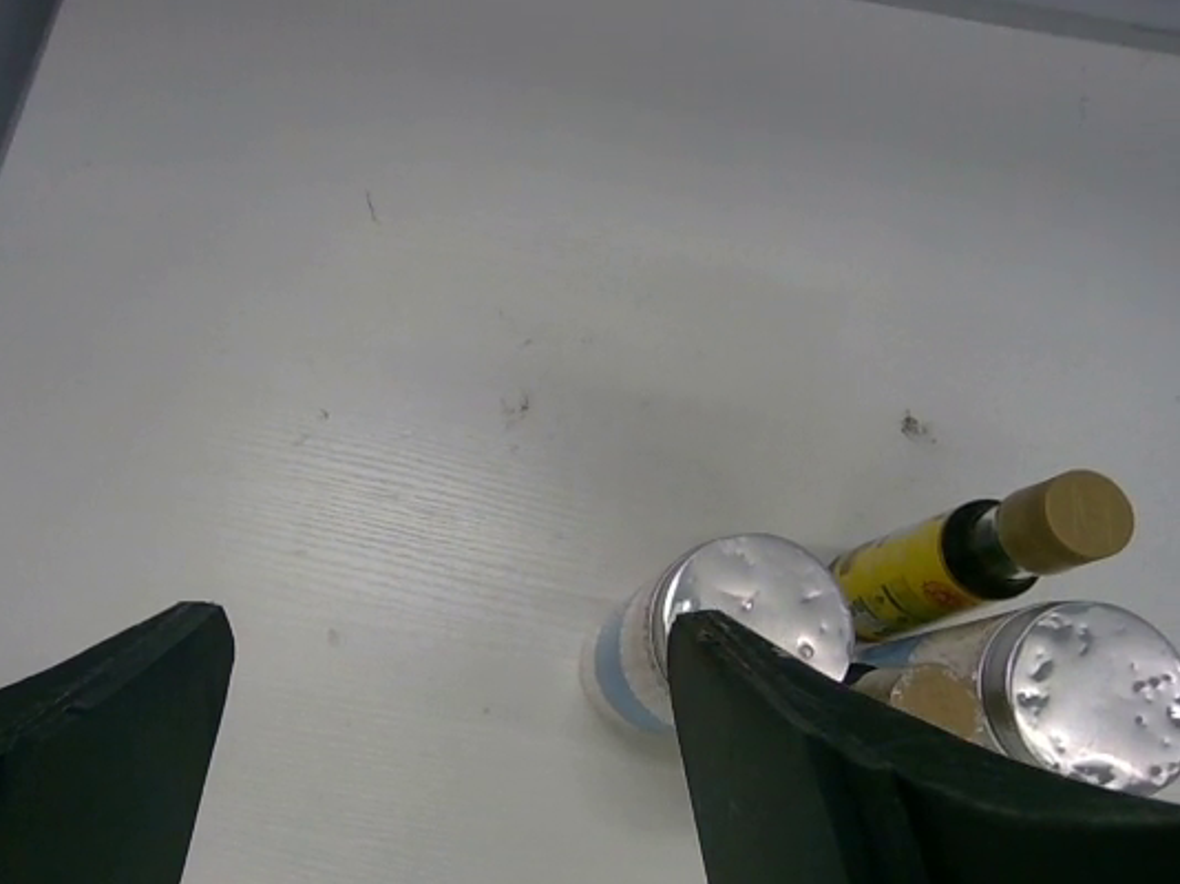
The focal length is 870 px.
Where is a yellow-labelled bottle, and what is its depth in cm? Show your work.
Pixel: (984, 551)
Endpoints: (968, 505), (1004, 597)
Apparent size = √((1004 - 968)² + (597 - 505)²) = 99 px
Physical size ≈ 3.3 cm
Depth = focal length × physical size / apparent size = 870 × 3.3 / 99 = 29.0 cm
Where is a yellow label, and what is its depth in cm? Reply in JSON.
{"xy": [896, 580], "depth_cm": 33.0}
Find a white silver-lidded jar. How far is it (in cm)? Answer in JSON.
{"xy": [763, 580], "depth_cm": 24.6}
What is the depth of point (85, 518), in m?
0.394
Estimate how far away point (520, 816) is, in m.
0.366
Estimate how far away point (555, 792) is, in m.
0.370
